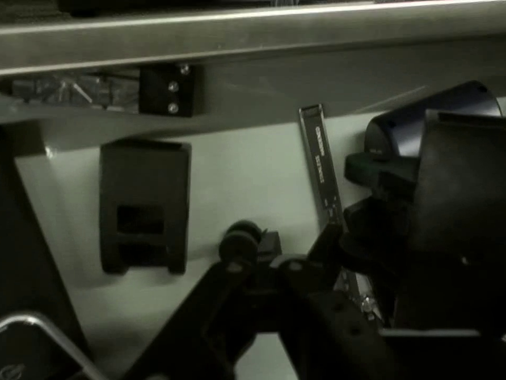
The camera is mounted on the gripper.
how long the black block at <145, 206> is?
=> Around 7.3 centimeters
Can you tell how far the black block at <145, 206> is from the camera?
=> Around 21.1 centimeters
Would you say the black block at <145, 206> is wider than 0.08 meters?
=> Nope
